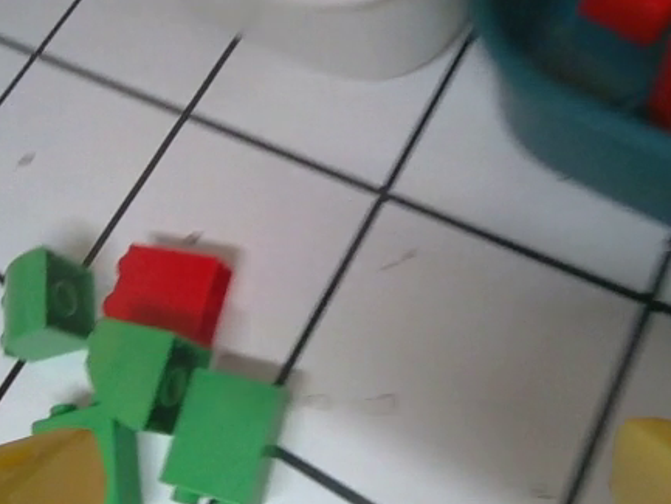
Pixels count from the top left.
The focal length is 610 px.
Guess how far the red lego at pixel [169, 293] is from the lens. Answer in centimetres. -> About 22.3 centimeters
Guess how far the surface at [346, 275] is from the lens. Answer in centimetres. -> About 22.7 centimeters
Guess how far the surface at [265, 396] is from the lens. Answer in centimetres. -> About 20.2 centimeters
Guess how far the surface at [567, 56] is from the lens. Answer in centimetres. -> About 23.3 centimeters
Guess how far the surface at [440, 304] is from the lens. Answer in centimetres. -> About 21.5 centimeters
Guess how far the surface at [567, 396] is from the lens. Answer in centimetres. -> About 19.6 centimeters
